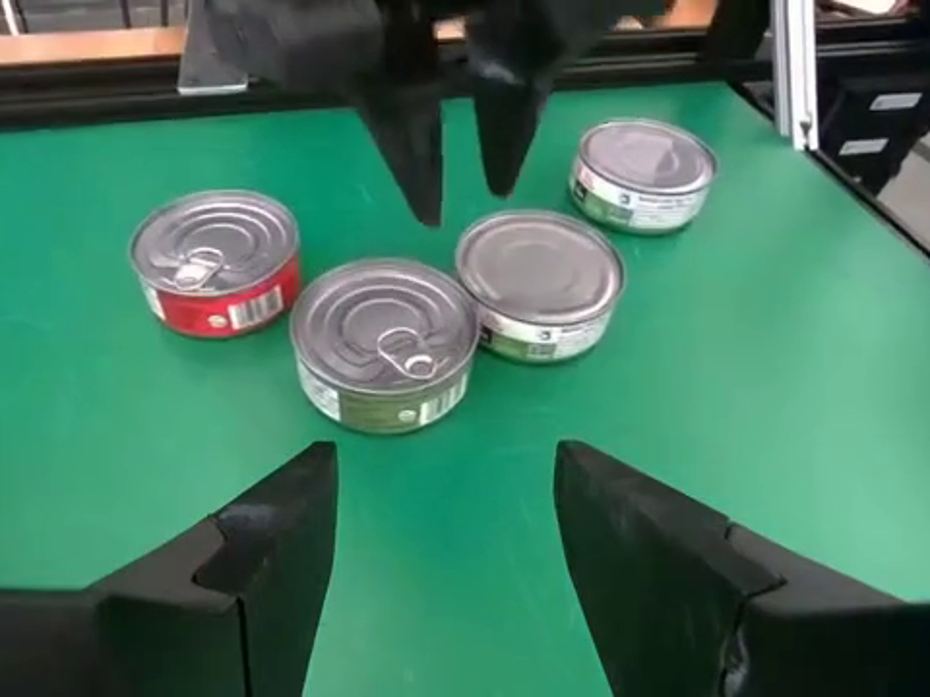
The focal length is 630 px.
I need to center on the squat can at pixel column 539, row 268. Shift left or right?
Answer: Hmm, right.
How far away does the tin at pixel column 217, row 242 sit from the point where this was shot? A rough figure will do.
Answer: Close to 0.32m.
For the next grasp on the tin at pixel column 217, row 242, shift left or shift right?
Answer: Confirmed: left.
